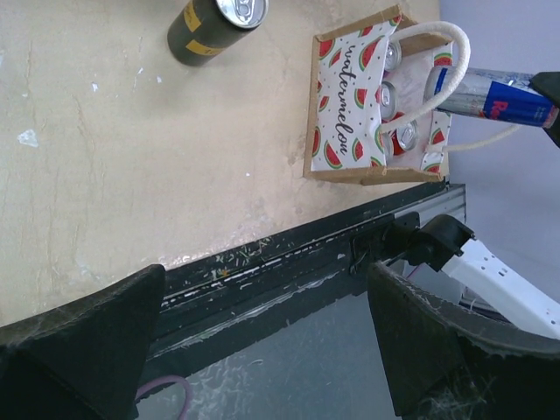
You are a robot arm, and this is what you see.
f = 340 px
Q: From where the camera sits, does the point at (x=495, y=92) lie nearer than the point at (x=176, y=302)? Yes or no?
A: Yes.
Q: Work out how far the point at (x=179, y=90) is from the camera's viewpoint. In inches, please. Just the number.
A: 17
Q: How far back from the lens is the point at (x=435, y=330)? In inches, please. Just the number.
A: 3
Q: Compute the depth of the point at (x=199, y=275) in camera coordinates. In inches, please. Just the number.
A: 18
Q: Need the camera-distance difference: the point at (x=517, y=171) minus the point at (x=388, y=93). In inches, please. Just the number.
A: 10
